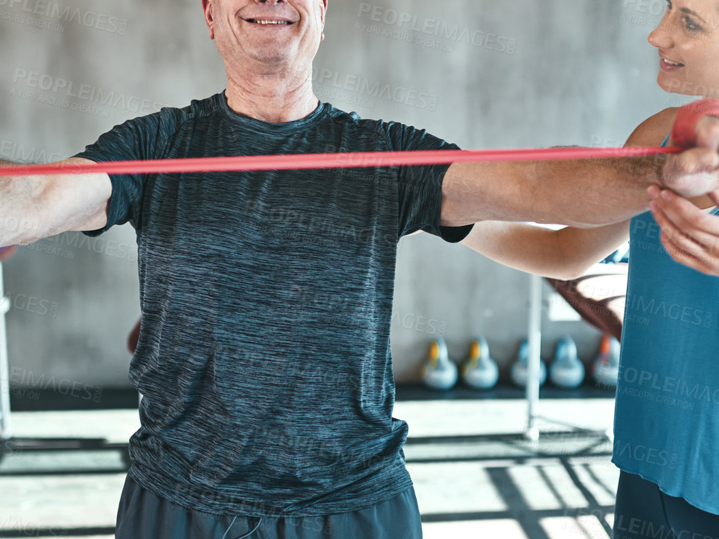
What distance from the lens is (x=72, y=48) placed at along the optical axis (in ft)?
12.3

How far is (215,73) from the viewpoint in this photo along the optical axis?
3834 mm

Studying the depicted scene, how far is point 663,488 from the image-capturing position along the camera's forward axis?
1.28 meters

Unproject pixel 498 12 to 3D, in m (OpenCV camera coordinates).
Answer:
(0.68, -1.26, 3.95)

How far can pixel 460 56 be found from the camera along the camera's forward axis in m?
3.97

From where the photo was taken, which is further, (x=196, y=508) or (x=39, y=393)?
(x=39, y=393)

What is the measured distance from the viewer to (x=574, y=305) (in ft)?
8.44

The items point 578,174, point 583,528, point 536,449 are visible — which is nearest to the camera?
point 578,174

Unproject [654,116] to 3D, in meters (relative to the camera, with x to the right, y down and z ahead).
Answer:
(0.50, -0.26, 1.40)

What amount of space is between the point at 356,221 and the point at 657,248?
517 mm

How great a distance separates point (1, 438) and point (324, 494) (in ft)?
9.13

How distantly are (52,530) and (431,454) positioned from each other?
4.87 ft

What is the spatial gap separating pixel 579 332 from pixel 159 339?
3.51m

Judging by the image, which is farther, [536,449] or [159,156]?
[536,449]

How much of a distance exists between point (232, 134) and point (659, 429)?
0.80 m

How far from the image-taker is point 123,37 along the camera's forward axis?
376 cm

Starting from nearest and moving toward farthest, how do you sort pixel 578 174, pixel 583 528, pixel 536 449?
pixel 578 174, pixel 583 528, pixel 536 449

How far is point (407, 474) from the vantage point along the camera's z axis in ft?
3.94

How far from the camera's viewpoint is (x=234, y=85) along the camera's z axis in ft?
3.88

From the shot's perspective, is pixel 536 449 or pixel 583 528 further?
pixel 536 449

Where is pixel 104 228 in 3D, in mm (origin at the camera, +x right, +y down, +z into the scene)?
(-355, -58, 1110)

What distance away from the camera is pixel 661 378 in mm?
1293

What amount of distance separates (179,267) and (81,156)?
205mm
